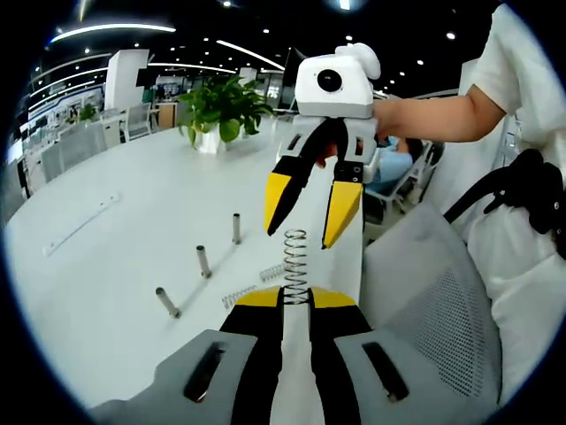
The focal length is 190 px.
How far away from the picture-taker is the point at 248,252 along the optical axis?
0.303 m

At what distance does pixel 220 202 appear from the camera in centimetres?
40.8

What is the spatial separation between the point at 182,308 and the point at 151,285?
0.065 m

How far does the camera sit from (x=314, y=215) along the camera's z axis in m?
0.434

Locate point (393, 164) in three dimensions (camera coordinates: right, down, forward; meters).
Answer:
(0.597, -0.249, 0.953)

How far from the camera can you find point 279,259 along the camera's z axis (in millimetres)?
304

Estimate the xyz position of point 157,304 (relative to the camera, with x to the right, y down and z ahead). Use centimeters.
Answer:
(-18.1, 13.2, 18.1)

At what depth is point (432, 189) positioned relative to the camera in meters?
2.331

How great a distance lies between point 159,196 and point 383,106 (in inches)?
19.30

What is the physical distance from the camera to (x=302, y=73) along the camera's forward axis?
138 millimetres

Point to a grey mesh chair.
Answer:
[424,283]

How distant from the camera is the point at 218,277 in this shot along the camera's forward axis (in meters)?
0.249

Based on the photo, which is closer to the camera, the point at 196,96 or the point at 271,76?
the point at 196,96

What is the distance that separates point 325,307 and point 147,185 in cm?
53.3

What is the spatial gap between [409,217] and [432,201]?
2837 mm

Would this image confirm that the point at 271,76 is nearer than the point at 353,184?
No

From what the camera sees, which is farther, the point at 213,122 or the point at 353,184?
the point at 213,122

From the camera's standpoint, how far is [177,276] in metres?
0.229
